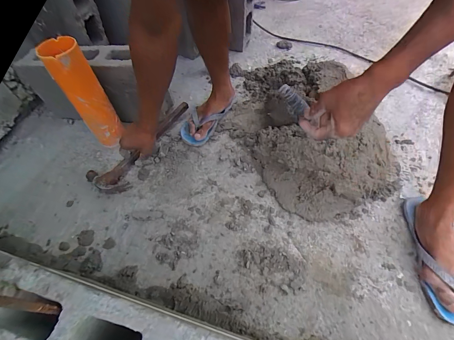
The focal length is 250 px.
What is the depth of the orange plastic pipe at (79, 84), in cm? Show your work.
Edge pixels: (48, 38), (118, 142)
Physical size parallel to the image plane ≈ 30.3 cm
Size in pixels = √((118 - 48)² + (142 - 38)²) = 125 px
Depth = focal length · physical size / size in pixels = 250 · 30.3 / 125 = 60.6 cm
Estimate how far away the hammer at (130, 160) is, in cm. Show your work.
Edge pixels: (87, 181), (188, 106)
Physical size parallel to the image plane ≈ 35.8 cm
Size in pixels = √((188 - 87)² + (181 - 106)²) = 126 px
Depth = focal length · physical size / size in pixels = 250 · 35.8 / 126 = 71.0 cm
